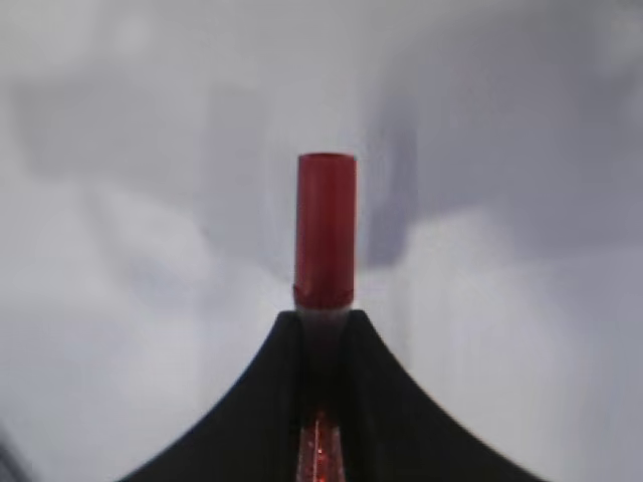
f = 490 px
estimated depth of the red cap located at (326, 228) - 0.102 m
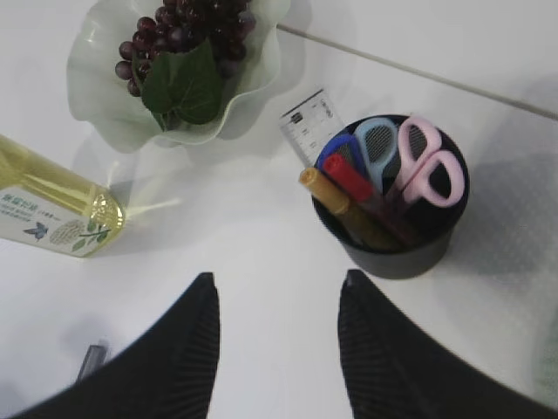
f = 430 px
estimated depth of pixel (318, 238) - 0.337 m
